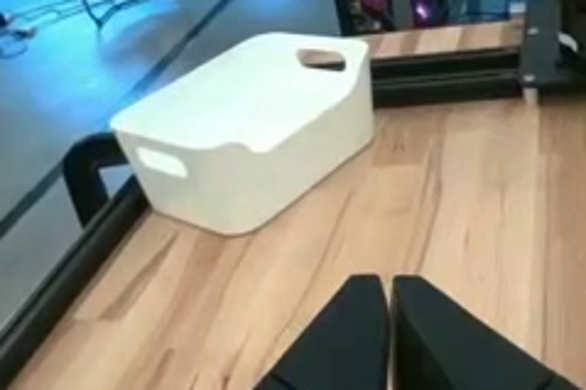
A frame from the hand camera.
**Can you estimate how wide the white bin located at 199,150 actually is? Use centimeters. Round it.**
Approx. 21 centimeters.

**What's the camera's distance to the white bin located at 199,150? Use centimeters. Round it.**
Approx. 56 centimeters.

